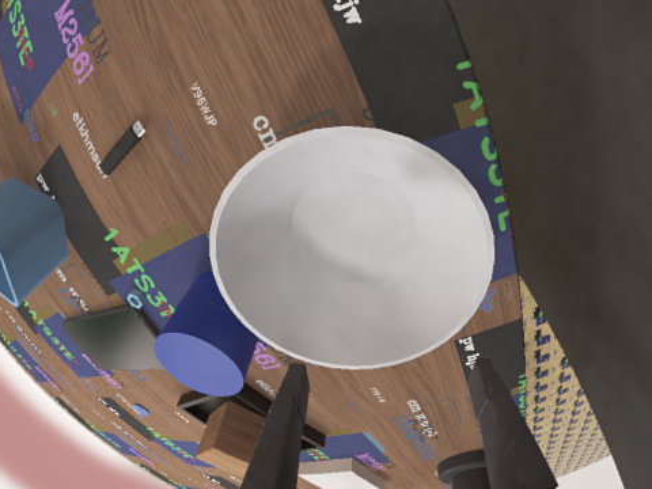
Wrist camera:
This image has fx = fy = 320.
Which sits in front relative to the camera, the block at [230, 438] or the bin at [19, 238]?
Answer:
the bin
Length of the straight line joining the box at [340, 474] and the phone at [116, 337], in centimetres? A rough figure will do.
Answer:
29 cm
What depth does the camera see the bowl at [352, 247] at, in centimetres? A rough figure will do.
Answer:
18 cm
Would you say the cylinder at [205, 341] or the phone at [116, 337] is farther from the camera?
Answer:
the phone
